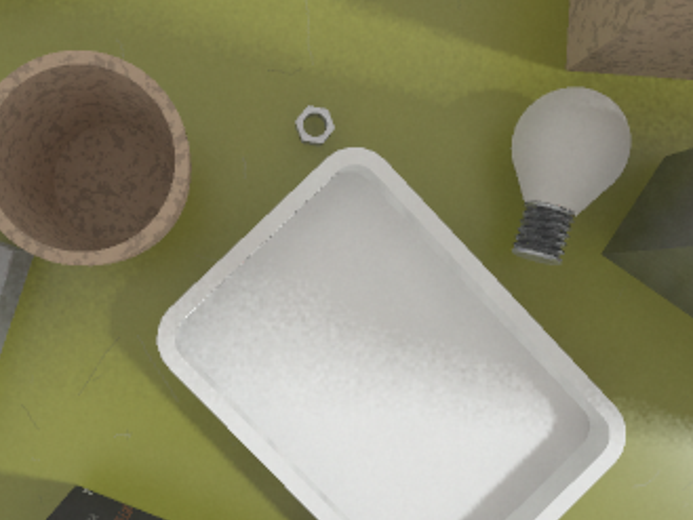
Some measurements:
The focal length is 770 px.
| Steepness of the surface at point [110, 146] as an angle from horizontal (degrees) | 0 |
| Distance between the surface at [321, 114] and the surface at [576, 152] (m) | 0.068 |
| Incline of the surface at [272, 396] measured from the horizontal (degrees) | 0 |
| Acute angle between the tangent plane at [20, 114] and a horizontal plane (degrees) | 86 |
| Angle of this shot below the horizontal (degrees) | 83 |
